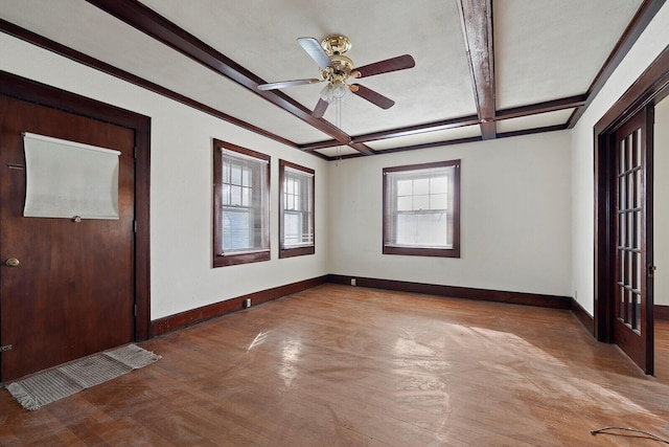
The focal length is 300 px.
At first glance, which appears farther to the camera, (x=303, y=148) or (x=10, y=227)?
(x=303, y=148)

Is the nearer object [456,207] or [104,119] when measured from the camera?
[104,119]

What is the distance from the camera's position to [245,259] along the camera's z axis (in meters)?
4.56

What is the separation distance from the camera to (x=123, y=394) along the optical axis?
7.39 feet

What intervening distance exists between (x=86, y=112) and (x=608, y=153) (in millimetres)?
5254

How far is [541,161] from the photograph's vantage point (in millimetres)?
4703

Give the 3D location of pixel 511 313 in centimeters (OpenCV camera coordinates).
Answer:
(253, 128, 432)

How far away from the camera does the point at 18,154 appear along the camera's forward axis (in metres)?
2.43

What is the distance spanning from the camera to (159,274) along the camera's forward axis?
3404 millimetres

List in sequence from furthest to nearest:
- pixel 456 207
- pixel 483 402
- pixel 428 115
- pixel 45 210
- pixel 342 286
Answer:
pixel 342 286
pixel 456 207
pixel 428 115
pixel 45 210
pixel 483 402

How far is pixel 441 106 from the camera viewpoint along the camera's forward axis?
12.8ft

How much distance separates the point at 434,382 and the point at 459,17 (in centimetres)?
281

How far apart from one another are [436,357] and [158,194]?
11.2 ft

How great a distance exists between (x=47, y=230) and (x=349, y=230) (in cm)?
471

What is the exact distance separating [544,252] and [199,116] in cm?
536

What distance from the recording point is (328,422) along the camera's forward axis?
6.36 feet

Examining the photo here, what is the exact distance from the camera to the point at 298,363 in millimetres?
2766

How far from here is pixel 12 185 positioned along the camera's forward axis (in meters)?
2.40

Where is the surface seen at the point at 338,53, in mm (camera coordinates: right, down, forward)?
(32, -1474, 2633)

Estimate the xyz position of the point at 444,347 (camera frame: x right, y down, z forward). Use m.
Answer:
(1.14, 1.28, 3.13)

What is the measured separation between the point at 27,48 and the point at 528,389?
15.7 ft

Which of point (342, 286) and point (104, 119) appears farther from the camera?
point (342, 286)

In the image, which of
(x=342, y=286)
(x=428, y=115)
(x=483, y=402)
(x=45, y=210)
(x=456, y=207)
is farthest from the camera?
(x=342, y=286)
